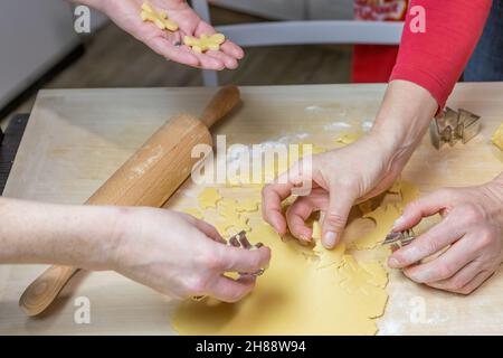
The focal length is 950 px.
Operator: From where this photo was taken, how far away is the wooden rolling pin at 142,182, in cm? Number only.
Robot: 103.3
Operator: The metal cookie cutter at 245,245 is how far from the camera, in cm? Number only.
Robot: 96.9
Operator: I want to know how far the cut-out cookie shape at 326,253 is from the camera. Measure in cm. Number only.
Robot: 98.8
